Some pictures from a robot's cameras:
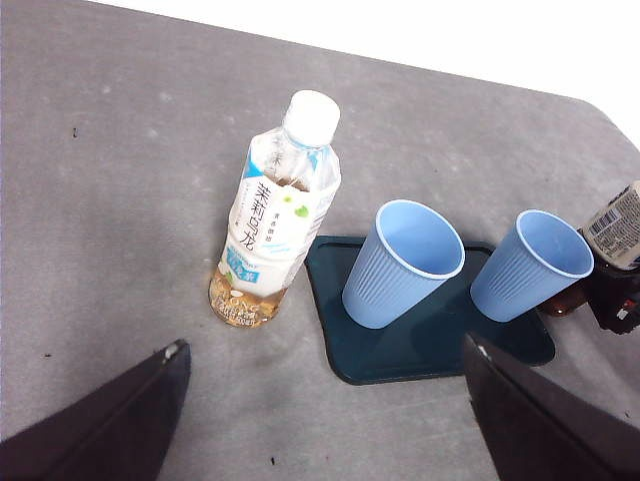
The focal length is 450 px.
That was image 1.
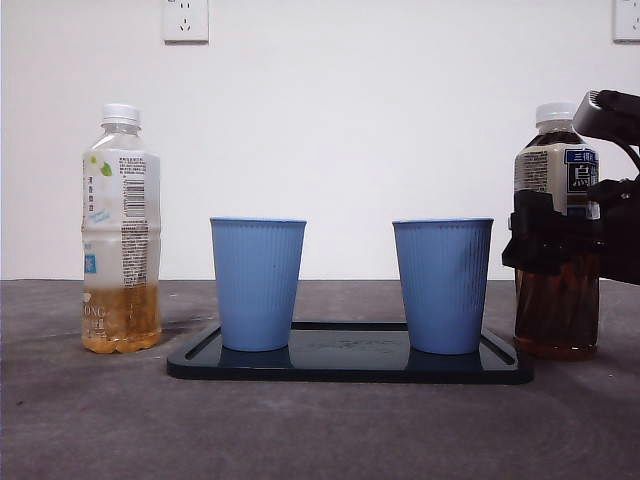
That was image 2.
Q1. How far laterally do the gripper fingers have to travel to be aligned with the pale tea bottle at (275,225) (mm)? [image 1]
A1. 35 mm left.

